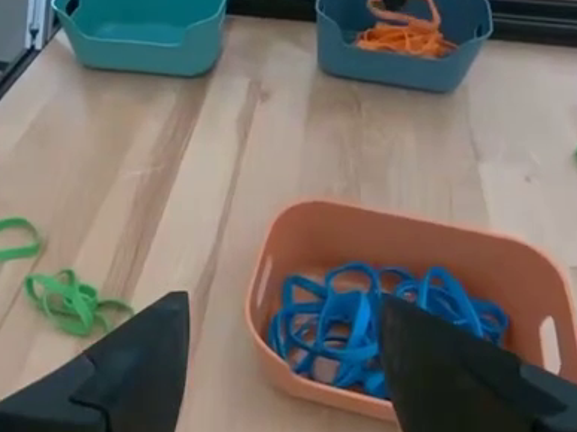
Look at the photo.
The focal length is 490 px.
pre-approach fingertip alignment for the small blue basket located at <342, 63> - 8.1 centimetres to the right, then 4.3 centimetres up
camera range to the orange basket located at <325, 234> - 28.9 centimetres
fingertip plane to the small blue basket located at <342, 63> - 38.1 centimetres
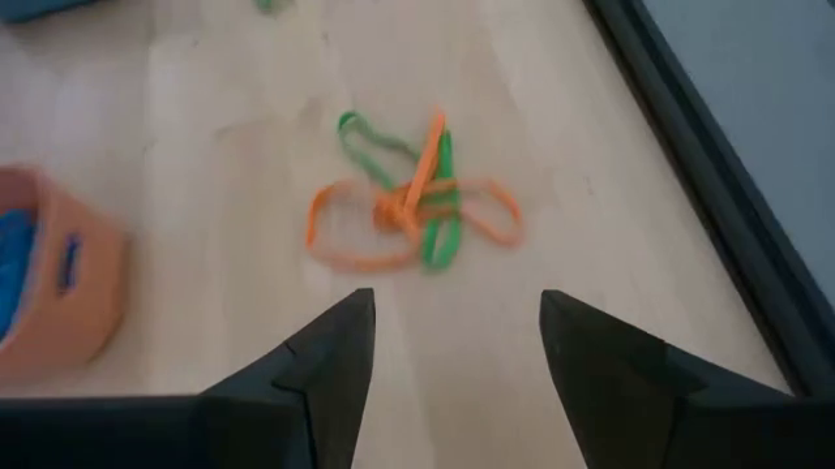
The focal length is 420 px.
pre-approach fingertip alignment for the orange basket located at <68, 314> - 17.6 centimetres to the left, then 4.9 centimetres down
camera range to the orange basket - 19.8 centimetres
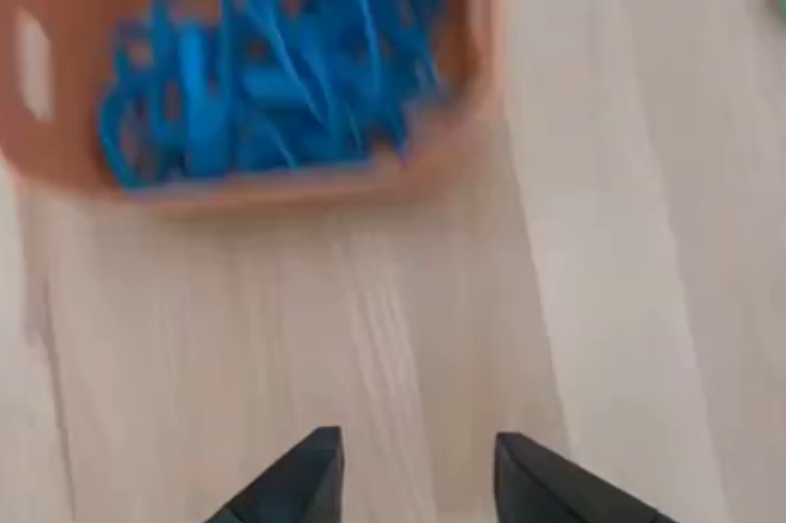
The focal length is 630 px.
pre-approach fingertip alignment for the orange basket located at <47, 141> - 11.8 centimetres to the left, then 4.6 centimetres up
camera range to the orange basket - 21.0 centimetres
